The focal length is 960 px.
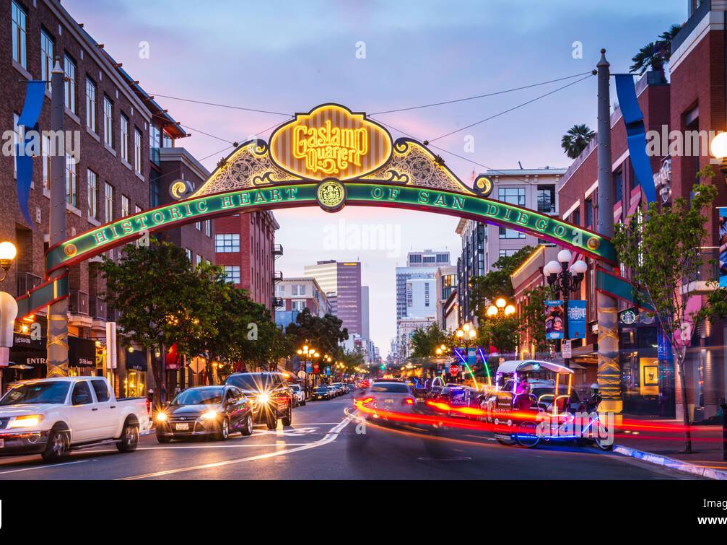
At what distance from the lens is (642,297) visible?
2437cm

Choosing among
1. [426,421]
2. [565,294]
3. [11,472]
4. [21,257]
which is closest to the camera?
[11,472]

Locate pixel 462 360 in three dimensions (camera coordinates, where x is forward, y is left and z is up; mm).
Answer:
(77828, -8044, -7164)

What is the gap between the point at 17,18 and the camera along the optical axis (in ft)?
128

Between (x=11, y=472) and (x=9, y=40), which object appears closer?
(x=11, y=472)

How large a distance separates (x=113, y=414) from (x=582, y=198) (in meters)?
41.6

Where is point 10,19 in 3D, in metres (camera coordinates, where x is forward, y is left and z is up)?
(37.63, 13.90, 9.95)

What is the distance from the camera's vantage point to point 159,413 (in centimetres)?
2799

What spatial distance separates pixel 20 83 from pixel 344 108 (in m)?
15.7

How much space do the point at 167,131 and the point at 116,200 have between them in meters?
24.1

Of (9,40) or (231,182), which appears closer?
(231,182)

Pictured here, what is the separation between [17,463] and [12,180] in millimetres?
19035

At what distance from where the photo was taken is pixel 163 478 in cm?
1535

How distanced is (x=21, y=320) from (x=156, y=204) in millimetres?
36467

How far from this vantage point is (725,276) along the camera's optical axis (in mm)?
17982

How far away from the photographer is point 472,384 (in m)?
72.0

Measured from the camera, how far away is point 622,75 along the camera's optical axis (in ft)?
94.6

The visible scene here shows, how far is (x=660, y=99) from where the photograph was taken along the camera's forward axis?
44.7m

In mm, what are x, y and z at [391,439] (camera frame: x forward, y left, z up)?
(24658, -726, -4317)

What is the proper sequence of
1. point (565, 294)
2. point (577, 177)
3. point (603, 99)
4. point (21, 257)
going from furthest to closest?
1. point (577, 177)
2. point (21, 257)
3. point (565, 294)
4. point (603, 99)

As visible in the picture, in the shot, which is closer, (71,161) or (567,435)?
(567,435)

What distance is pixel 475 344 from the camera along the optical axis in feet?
261

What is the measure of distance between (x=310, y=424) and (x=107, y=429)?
46.8 ft
